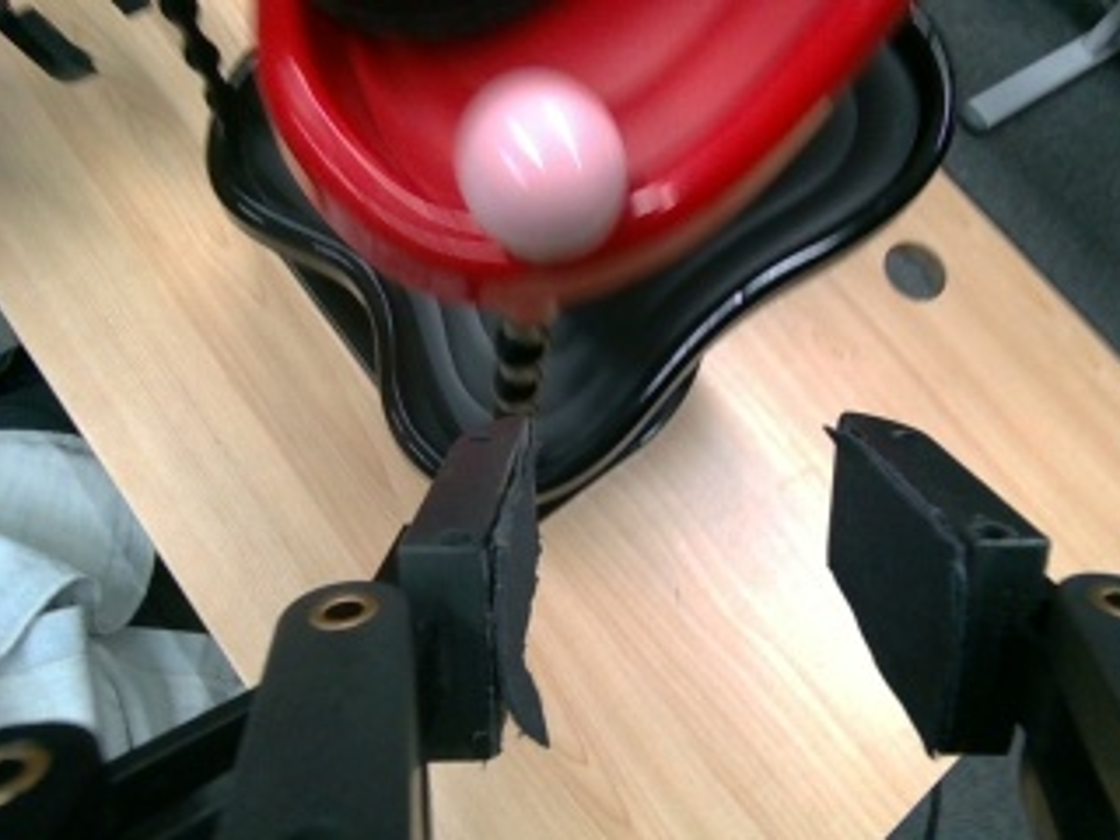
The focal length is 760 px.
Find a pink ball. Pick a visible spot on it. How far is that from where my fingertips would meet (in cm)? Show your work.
Where the fingertips would meet: at (681, 478), depth ≈ 11.2 cm
Pink ball: at (540, 162), depth ≈ 13.4 cm
Ahead = object depth − fingertip depth = 13.4 − 11.2 = 2.2 cm
Right of the fingertips ≈ -2.3 cm
Down from the fingertips ≈ -5.4 cm
Total distance = √(ahead² + right² + down²) = √(2.2² + (-2.3)² + (-5.4)²) = 6.3 cm
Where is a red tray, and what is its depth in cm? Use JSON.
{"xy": [407, 194], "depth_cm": 16.3}
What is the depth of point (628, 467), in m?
0.478
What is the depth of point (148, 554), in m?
0.475
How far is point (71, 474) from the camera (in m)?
0.484
